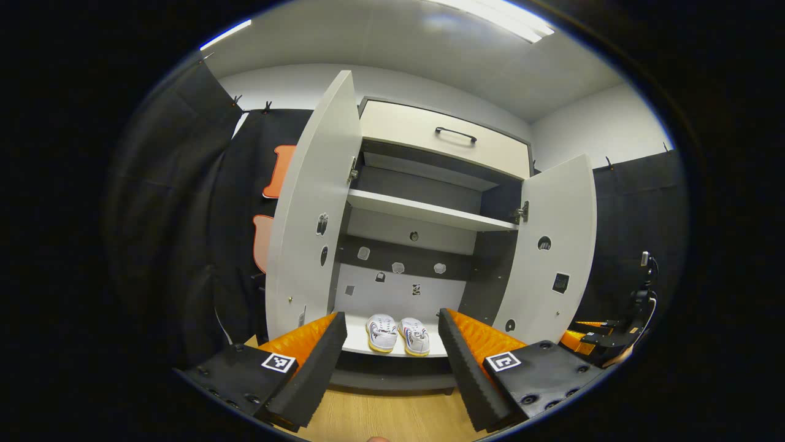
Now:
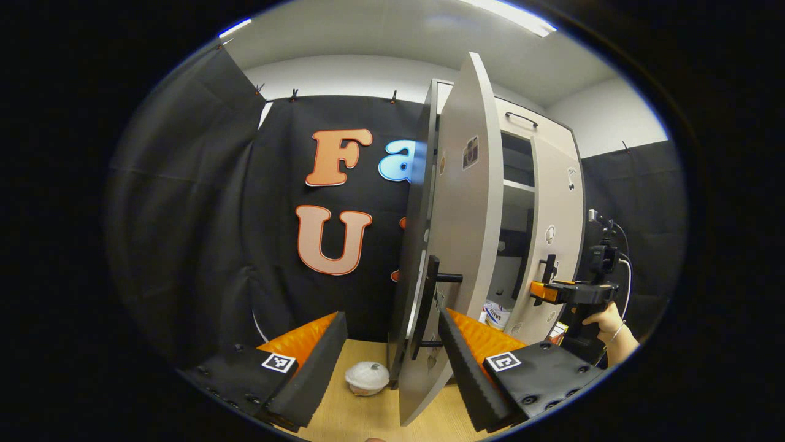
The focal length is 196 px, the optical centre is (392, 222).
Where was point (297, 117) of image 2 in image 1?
[266, 129]
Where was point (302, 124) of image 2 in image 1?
[269, 137]
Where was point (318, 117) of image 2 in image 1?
[284, 131]
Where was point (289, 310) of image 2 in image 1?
[247, 308]
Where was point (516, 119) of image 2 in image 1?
[447, 134]
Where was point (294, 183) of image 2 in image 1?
[255, 193]
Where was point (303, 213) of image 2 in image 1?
[259, 222]
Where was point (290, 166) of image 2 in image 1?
[254, 176]
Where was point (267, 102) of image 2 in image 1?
[244, 112]
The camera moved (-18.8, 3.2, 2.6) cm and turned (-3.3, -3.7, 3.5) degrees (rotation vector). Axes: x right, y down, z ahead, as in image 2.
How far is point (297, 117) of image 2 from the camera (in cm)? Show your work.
In image 1: (266, 129)
Lens distortion: too large to triangulate
Depth: about 76.2 cm
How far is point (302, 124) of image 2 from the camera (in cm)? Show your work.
In image 1: (269, 137)
Lens distortion: too large to triangulate
Depth: about 76.7 cm
